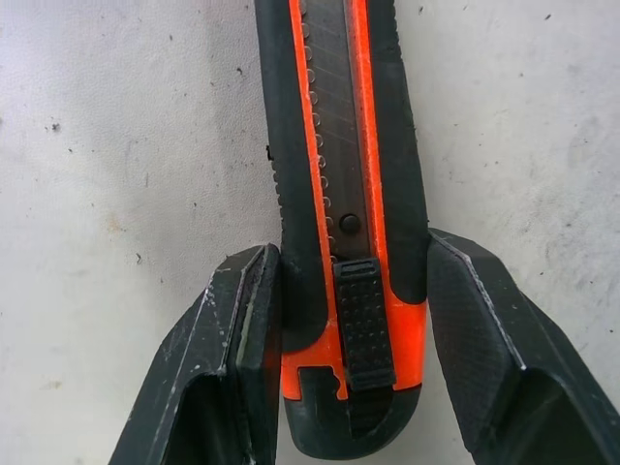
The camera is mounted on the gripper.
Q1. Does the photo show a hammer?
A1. No

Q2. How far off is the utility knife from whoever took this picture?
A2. 9.2 centimetres

